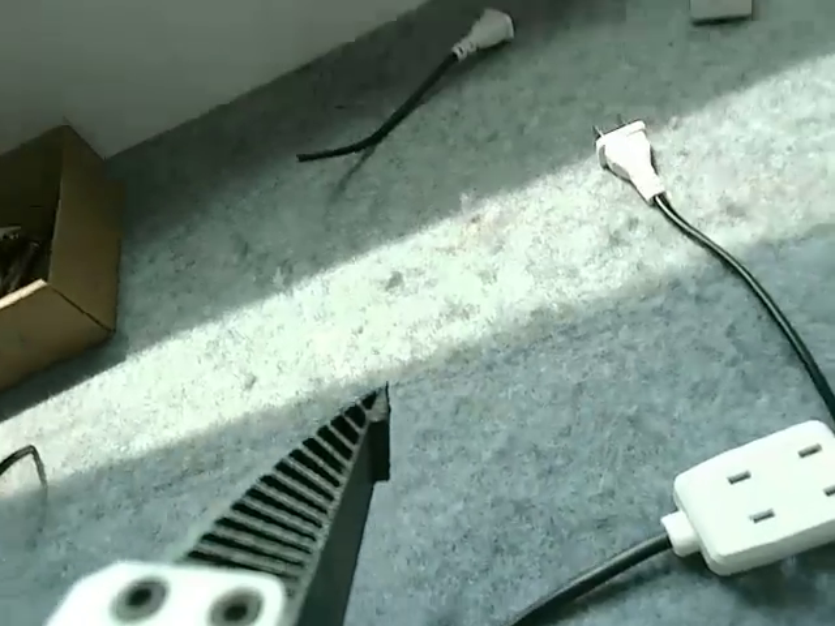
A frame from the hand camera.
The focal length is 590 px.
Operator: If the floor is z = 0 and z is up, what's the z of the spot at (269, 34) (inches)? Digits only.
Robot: 1.1
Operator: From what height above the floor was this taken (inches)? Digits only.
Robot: 8.6
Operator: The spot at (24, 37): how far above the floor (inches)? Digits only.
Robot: 3.8
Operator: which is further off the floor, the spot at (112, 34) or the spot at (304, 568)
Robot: spot at (304, 568)
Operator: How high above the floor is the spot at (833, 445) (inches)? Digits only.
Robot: 0.8
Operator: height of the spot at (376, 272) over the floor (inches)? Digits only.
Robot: 0.0
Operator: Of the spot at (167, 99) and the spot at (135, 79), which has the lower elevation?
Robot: spot at (167, 99)
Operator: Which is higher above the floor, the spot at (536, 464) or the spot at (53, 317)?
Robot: spot at (53, 317)
